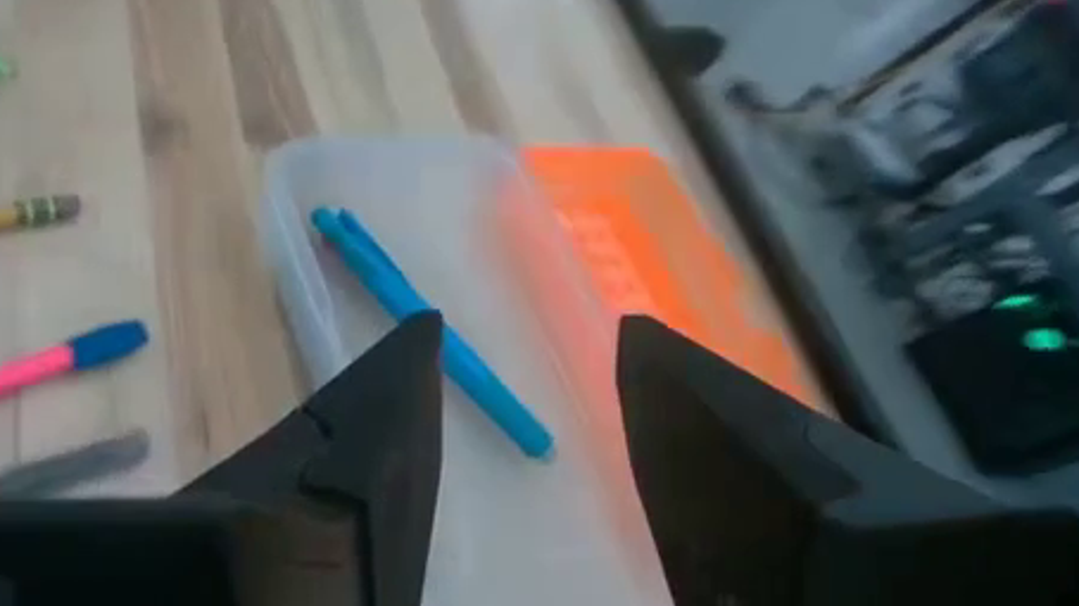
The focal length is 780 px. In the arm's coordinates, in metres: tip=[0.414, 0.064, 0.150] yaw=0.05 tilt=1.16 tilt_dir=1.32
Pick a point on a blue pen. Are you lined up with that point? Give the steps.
Blue pen: pixel (367, 260)
Where the gripper would land if lowered straight down: (164, 597)
Offset right in the picture ≈ 0.047 m
Offset up in the picture ≈ 0.130 m
Picture right, in the arm's axes = (cos(yaw), sin(yaw)) = (cos(0.05), sin(0.05)) = (0.999, 0.050)
Picture up, in the arm's axes = (-sin(yaw), cos(yaw)) = (-0.050, 0.999)
Move = offset right * picture right + offset up * picture up = 0.047 * (0.999, 0.050) + 0.130 * (-0.050, 0.999) = (0.040, 0.132) m
New position = tip + move = (0.414, 0.064) + (0.040, 0.132) = (0.454, 0.196) m
Length of the move = sqrt(0.040^2 + 0.132^2) = 0.138 m
Lined up (within 0.02 m)? 0.138 >= 0.02, so no
